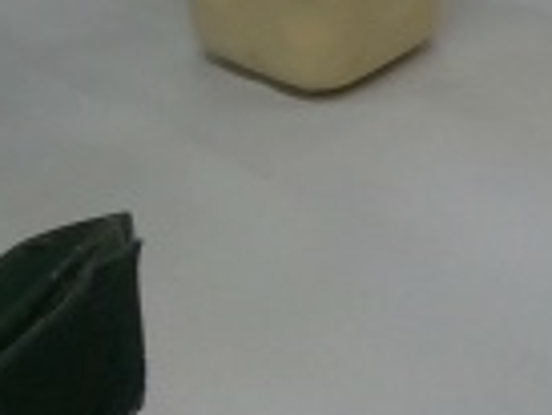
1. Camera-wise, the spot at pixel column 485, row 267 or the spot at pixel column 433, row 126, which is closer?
The spot at pixel column 485, row 267.
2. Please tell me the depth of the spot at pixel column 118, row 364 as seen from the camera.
9.1 cm.
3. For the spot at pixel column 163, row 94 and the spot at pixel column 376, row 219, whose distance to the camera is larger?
The spot at pixel column 163, row 94.
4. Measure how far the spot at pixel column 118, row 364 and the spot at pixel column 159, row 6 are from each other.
35.0 cm.
